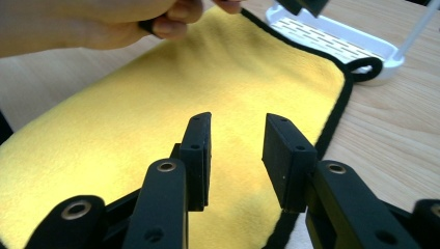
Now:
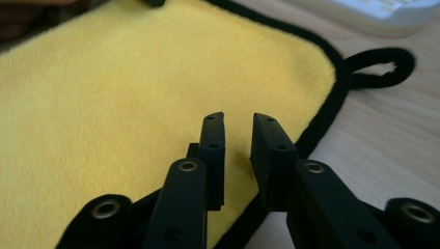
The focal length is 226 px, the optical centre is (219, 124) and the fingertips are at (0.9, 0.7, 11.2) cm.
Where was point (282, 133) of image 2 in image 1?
[299, 134]
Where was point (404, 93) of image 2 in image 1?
[380, 123]
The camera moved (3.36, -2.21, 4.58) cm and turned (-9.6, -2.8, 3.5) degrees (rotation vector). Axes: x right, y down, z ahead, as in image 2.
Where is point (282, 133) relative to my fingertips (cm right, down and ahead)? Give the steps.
In image 1: (299, 134)
Lens distortion: small
With the camera's turn undone = (299, 134) rotated by (9.6, 2.8, -3.5) degrees = (312, 90)
Parallax in y = 90 − 133 = -43 px
Pixels from centre = 90 − 124 = -34 px
Depth = (focal length × move down − pixels from centre × move ahead) ÷ parallax = (226 × (-2.21) − (-34) × 4.58) ÷ (-43) = (-499.46 − (-155.72)) ÷ (-43) = -343.74 ÷ (-43) = 8.0 cm
Right of the camera = (x − centre x) × depth ÷ focal length = (282 − 219) × 8.0 ÷ 226 = 2.2 cm
Down from the camera = (y − centre y) × depth ÷ focal length = (133 − 124) × 8.0 ÷ 226 = 0.3 cm
Offset = (right, down, depth) − fingertips = (2.2, 0.3, 8.0) − (0.9, 0.7, 11.2) = (1.3, -0.4, -3.2) cm
Between the fingers? maybe
